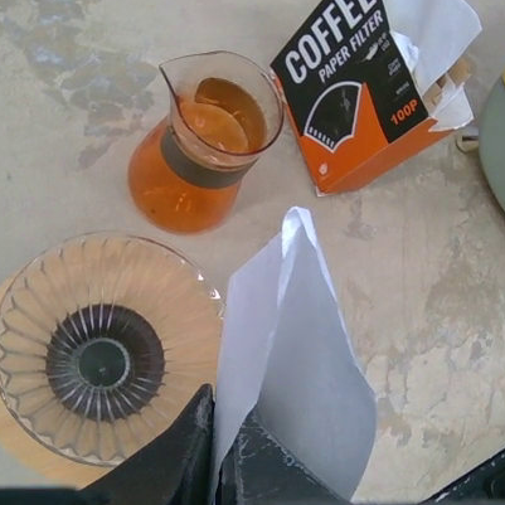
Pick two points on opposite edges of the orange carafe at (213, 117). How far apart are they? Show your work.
Actual size ~ 14.0 cm
Edges: (177, 232), (233, 54)
Size in the image = sqrt((233 - 177)**2 + (232 - 54)**2) = 187 px
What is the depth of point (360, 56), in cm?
41.9
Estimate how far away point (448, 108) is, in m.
0.405
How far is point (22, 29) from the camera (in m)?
0.429
